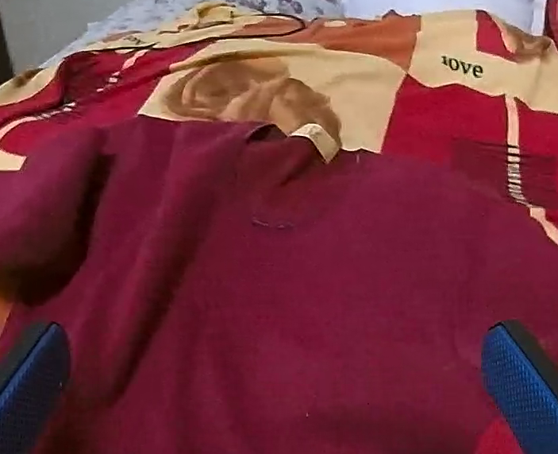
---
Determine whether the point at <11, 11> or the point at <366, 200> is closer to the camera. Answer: point at <366, 200>
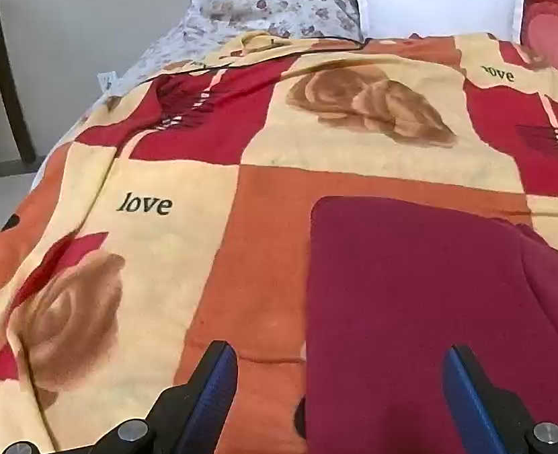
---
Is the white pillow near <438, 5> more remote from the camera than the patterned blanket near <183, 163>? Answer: yes
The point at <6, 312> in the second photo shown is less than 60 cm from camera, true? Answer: yes
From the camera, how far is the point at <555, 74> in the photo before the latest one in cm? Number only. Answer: 52.9
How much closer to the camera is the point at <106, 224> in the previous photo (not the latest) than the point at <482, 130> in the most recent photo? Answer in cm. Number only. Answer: 12.3
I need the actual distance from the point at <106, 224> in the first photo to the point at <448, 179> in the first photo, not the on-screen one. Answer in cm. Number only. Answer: 24.7
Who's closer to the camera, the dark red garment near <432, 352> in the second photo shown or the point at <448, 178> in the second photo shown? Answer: dark red garment near <432, 352> in the second photo shown
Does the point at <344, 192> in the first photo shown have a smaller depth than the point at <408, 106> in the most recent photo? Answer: yes
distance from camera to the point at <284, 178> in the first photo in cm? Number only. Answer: 35.6
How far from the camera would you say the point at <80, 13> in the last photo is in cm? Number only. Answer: 125.1
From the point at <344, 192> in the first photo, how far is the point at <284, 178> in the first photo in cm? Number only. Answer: 4.5
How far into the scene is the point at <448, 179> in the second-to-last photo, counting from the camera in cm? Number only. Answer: 33.6
